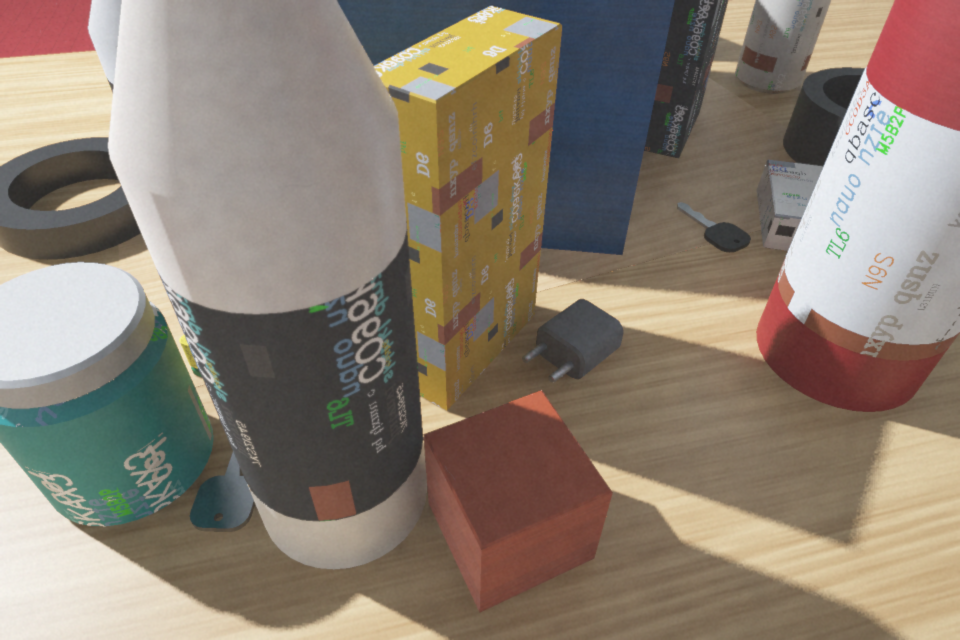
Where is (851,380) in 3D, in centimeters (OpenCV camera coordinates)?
(18.7, 3.1, 33.6)

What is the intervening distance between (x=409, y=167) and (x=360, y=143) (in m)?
0.089

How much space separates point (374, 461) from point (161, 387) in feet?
0.320

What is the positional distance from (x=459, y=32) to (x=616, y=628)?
0.249m

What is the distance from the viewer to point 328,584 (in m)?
0.279

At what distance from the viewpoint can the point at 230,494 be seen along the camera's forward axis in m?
0.306

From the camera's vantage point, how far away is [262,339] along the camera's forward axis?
0.612 ft

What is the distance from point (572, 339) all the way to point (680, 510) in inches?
3.92

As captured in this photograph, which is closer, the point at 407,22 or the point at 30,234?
the point at 407,22

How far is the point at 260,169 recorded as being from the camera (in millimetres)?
154

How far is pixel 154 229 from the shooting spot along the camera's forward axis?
169 millimetres

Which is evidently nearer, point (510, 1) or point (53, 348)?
point (53, 348)

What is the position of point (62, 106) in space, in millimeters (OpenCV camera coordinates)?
(-364, -186, 582)

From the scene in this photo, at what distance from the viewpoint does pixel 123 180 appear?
165mm

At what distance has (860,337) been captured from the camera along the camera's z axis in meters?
0.319

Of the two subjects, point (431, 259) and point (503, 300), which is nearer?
point (431, 259)

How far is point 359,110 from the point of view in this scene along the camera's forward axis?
0.165 meters
